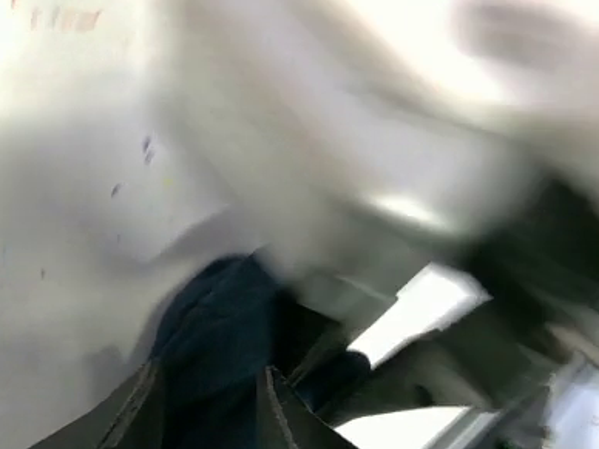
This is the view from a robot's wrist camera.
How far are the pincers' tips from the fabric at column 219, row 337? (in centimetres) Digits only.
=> 3.1
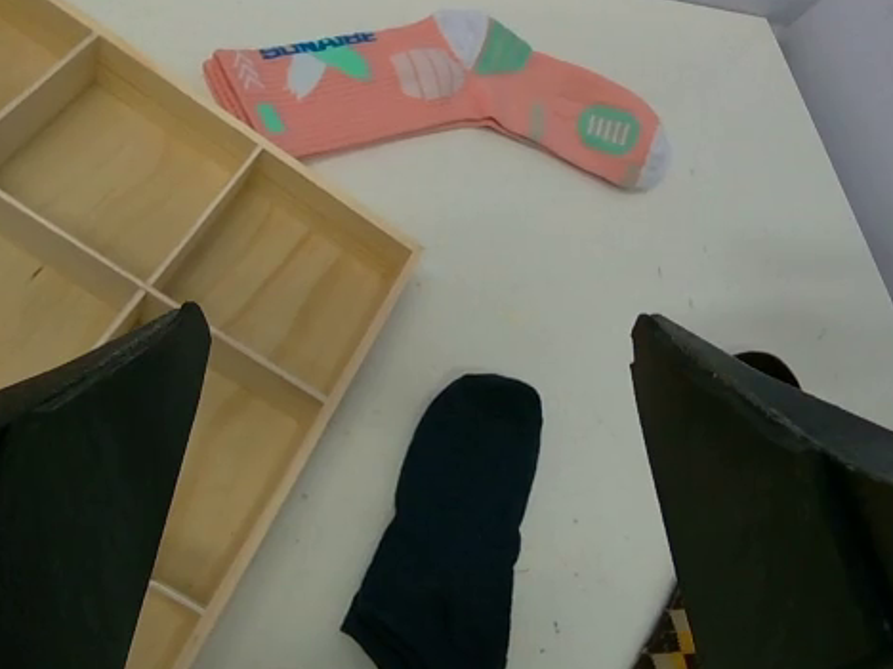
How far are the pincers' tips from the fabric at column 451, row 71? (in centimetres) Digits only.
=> 43.6
